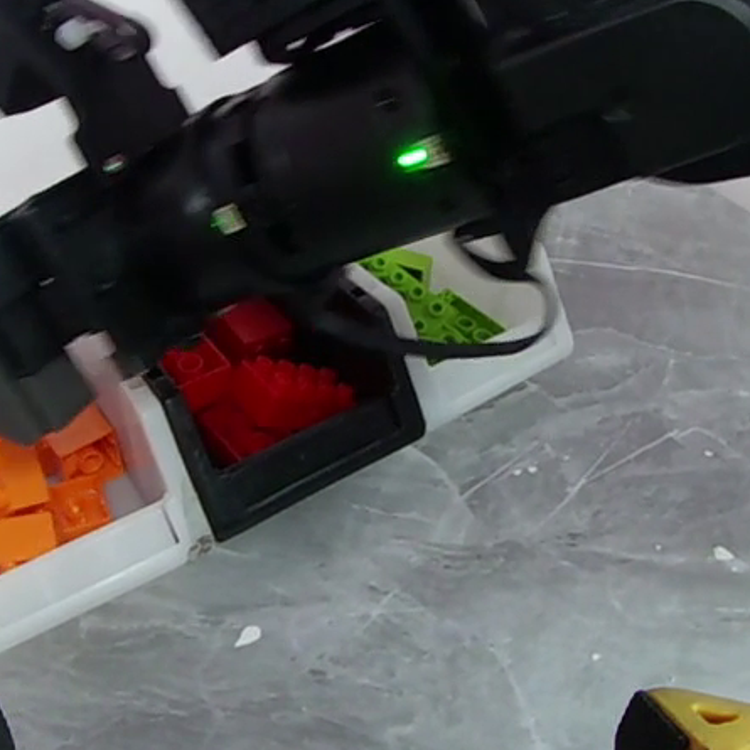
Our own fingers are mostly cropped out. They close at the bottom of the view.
forward gap from fingertips along the approach axis to the red bricks @ x=262, y=393 (inches):
9.8
the red bricks @ x=262, y=393 side-to-side offset from the gripper axis (inches; count right as positive):
-1.1
fingertip distance (the green bricks @ x=433, y=300) (inches):
14.0
